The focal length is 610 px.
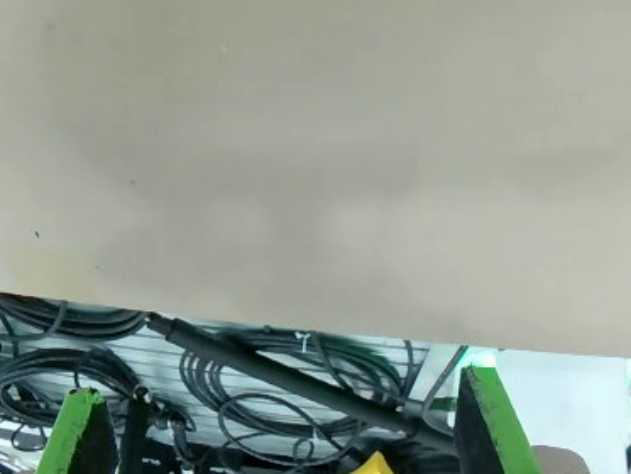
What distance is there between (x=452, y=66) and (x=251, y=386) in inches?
20.85

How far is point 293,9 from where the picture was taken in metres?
0.17

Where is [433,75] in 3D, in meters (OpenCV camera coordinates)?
(0.036, -0.049, 0.181)

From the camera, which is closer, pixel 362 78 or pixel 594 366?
pixel 362 78

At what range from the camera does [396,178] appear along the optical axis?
214 millimetres

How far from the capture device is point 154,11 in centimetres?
16.9

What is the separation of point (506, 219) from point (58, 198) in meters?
0.18

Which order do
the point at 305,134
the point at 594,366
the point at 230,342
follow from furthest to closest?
the point at 230,342
the point at 594,366
the point at 305,134

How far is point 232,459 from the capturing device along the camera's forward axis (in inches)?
30.76

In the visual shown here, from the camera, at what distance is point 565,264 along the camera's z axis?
0.24 m

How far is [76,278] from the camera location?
0.28m

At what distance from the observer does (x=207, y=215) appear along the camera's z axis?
0.772ft

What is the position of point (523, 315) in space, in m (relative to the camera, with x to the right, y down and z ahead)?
(0.096, 0.036, 0.270)

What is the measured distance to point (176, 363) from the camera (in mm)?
627

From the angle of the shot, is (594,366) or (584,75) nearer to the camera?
(584,75)

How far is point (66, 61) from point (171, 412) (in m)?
0.59

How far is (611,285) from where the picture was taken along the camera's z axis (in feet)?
0.82

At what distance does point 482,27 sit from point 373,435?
0.62 meters

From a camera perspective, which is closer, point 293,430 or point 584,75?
point 584,75

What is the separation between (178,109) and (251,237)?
0.07 meters

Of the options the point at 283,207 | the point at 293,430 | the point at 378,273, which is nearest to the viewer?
the point at 283,207

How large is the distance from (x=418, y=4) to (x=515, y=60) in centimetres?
3.5

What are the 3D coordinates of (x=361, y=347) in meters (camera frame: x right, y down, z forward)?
(0.044, 0.104, 0.572)
